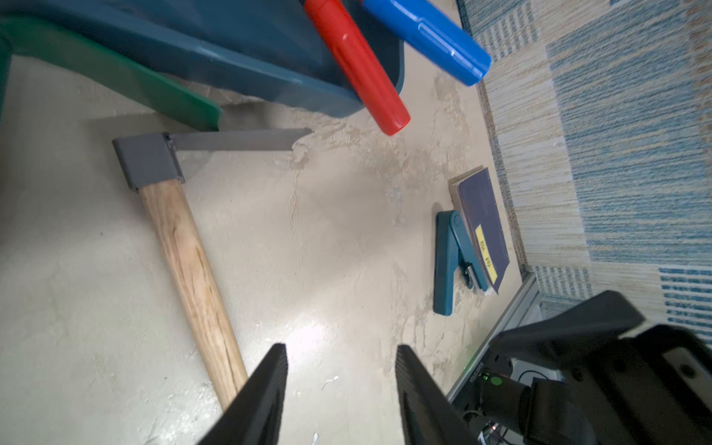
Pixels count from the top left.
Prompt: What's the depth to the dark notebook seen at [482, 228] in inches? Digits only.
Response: 17.2

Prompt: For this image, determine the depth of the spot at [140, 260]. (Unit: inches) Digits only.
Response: 7.1

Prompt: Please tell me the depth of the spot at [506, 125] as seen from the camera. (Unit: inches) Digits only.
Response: 21.5

